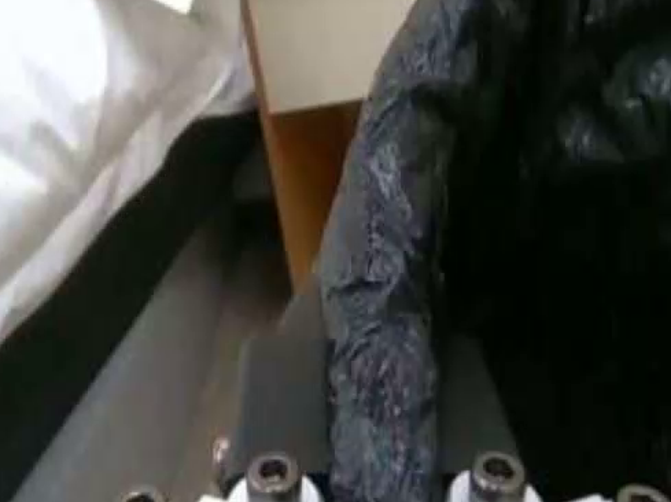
distance camera the spot at pixel (308, 205)
Measure in millimetres. Just the number.
1028
Quick one: depth of the spot at pixel (380, 21) in millimetres? Just the number.
821
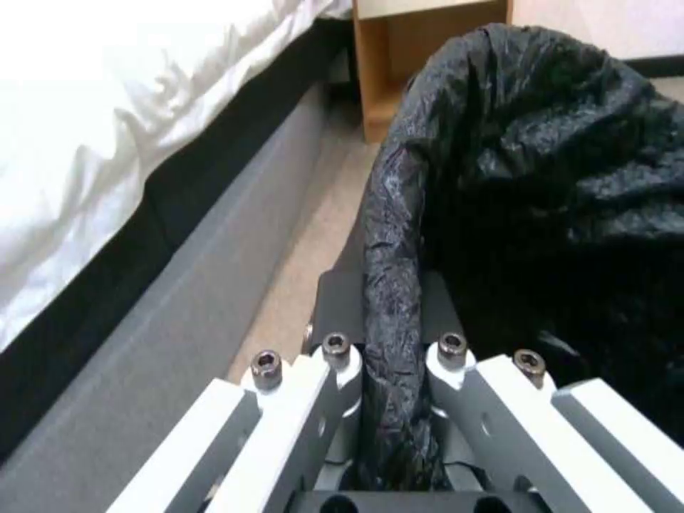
distance camera the spot at pixel (300, 60)
Measure in millimetres. Just the number.
855
Quick one: depth of the spot at pixel (576, 183) in millimetres? Just the number.
161
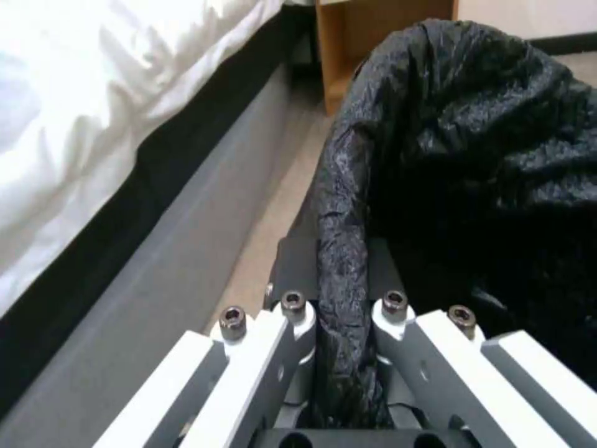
distance camera the spot at pixel (58, 107)
Measure in millimetres. Just the number.
310
Quick one: depth of the spot at pixel (497, 179) in millimetres? Just the number.
166
